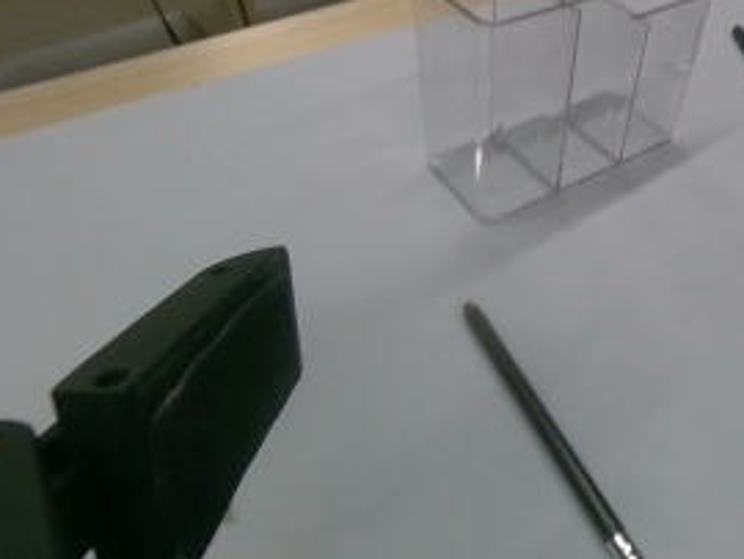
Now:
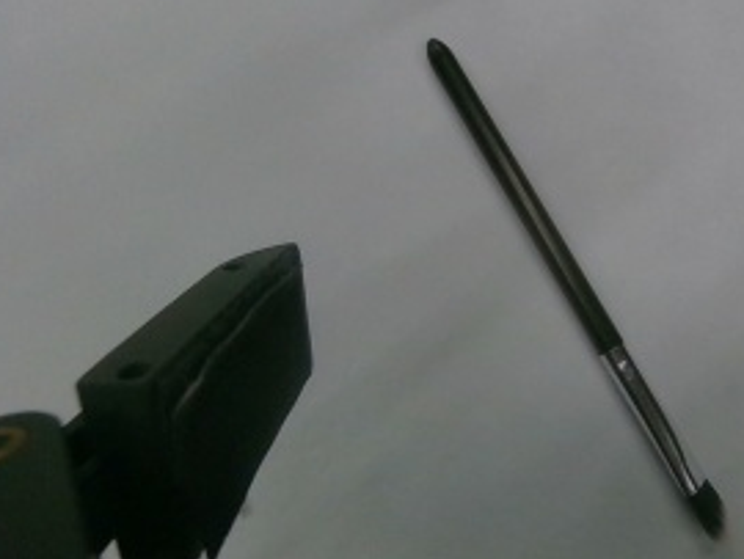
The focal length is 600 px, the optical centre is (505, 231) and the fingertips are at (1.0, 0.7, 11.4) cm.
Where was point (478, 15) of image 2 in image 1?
[501, 288]
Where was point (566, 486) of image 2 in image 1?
out of view
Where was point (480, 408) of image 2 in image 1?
out of view
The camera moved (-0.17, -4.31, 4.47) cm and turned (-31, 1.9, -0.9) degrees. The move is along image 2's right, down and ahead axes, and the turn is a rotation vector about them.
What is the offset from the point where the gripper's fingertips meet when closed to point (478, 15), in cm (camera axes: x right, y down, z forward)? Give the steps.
Match in image 1: (501, 288)
Lens distortion: small
With the camera's turn undone = (501, 288) rotated by (31, -1.9, 0.9) degrees = (481, -57)
Parallax in y = -57 - 15 = -72 px
Pixels from centre = -57 - 231 = -288 px
Depth = (focal length · move down - pixels from centre · move ahead) / parallax = (600 · (-4.31) - (-288) · 4.47) / (-72) = (-2586 - (-1287.36)) / (-72) = -1298.64 / (-72) = 18.0 cm
Right of the camera = (x - centre x) · depth / focal length = (478 - 505) · 18.0 / 600 = -0.8 cm
Down from the camera = (y - centre y) · depth / focal length = (15 - 231) · 18.0 / 600 = -6.5 cm
From the fingertips = (right, down, depth) - fingertips = (-0.8, -6.5, 18.0) - (1.0, 0.7, 11.4) = (-1.8, -7.2, 6.6) cm
Would the fingertips close on that exact spot? no
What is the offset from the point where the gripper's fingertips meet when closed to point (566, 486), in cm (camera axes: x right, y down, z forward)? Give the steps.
Match in image 1: out of view, so can't triangulate
Estimated depth ≈ 15.5 cm
Right of the camera = (x - centre x) · depth / focal length = (566 - 505) · 15.5 / 600 = 1.6 cm
Down from the camera = (y - centre y) · depth / focal length = (486 - 231) · 15.5 / 600 = 6.6 cm
From the fingertips = (right, down, depth) - fingertips = (1.6, 6.6, 15.5) - (1.0, 0.7, 11.4) = (0.6, 5.9, 4.1) cm
Would the fingertips close on that exact spot? no
